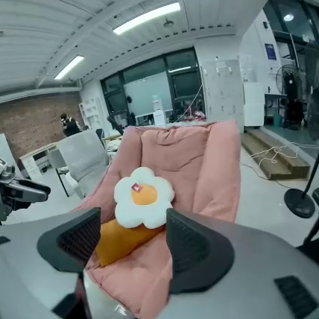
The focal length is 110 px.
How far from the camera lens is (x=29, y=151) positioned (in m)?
2.019

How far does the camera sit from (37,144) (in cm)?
226.6

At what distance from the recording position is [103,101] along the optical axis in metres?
3.682

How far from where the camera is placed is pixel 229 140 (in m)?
0.396

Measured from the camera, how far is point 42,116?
2.341 metres

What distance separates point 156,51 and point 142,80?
1024mm

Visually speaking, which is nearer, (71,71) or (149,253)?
(149,253)

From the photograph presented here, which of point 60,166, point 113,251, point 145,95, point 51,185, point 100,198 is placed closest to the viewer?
point 113,251

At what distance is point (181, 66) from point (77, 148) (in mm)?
3567

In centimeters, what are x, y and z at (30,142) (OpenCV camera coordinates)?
(-389.4, -50.4, 205.1)

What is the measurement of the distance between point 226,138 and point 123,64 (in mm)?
4111

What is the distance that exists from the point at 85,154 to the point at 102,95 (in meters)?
3.872

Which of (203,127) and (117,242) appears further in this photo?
(203,127)

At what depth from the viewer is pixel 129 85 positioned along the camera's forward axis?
341.3 cm

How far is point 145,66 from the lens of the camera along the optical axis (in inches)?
117.66

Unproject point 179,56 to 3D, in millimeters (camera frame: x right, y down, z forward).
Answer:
(758, -2984, 2649)

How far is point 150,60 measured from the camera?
2.873 metres
